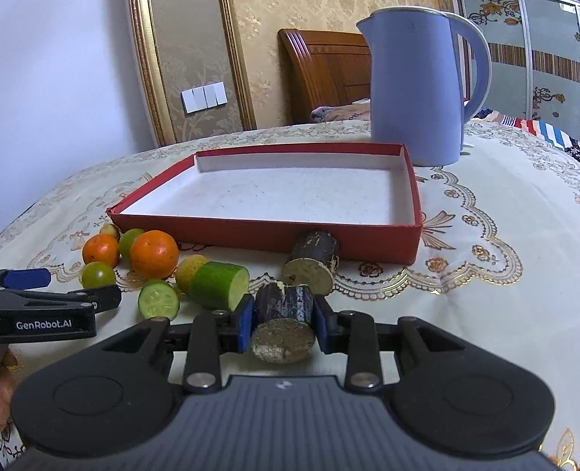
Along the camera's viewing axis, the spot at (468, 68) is 232.4 cm out.
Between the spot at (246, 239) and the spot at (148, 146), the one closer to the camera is the spot at (246, 239).
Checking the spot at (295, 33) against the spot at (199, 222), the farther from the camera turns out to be the spot at (295, 33).
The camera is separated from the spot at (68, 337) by 11.0 cm.
